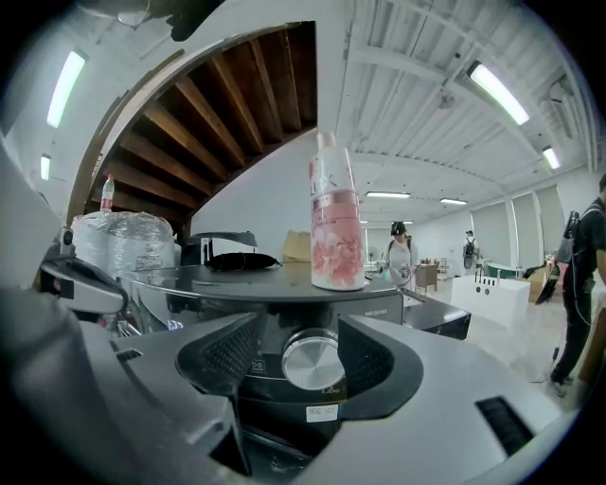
Given the dial at column 311, row 360 and pixel column 427, row 278, return the one closer to the camera.
dial at column 311, row 360
How far from the camera would you say pixel column 327, row 337 is? In feet, please. Leave out the unit.
0.4
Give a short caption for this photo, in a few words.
Gripper facing a floral bottle indoors
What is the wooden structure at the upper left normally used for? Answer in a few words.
Walking between floors
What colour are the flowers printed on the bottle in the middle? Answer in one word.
Pink
